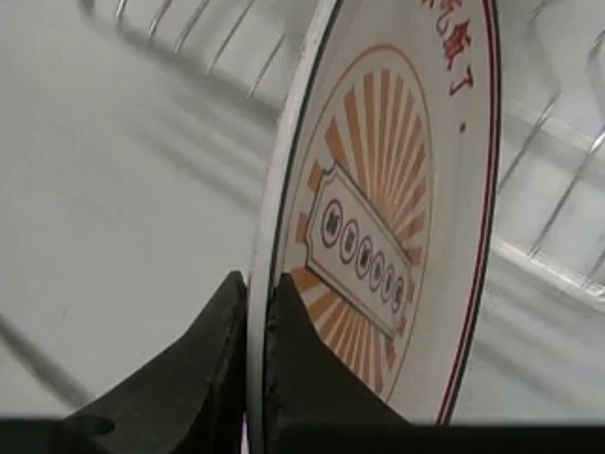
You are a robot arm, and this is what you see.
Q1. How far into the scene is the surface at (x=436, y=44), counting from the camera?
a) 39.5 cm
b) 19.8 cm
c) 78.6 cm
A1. b) 19.8 cm

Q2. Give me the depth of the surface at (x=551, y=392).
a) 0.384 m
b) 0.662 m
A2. a) 0.384 m

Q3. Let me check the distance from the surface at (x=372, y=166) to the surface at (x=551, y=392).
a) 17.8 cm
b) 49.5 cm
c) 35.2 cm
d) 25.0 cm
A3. d) 25.0 cm

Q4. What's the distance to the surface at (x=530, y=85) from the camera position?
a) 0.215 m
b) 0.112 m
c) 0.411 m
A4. c) 0.411 m

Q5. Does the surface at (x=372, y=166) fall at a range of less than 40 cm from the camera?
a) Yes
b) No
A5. a) Yes

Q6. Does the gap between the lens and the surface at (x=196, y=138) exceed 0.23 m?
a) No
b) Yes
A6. b) Yes

